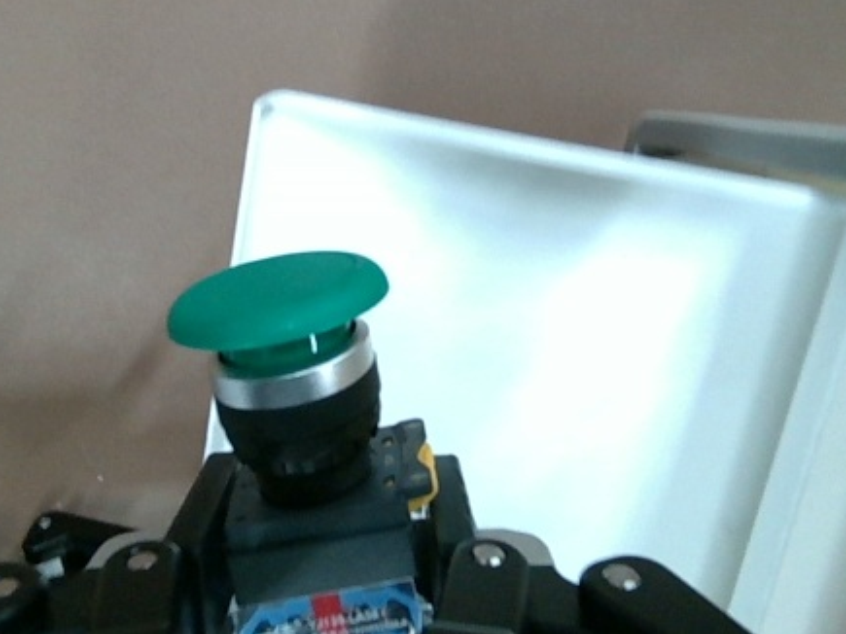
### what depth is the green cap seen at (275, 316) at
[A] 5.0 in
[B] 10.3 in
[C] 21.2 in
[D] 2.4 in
[A] 5.0 in

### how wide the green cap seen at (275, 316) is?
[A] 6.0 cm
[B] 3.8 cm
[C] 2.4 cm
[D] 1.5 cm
[B] 3.8 cm

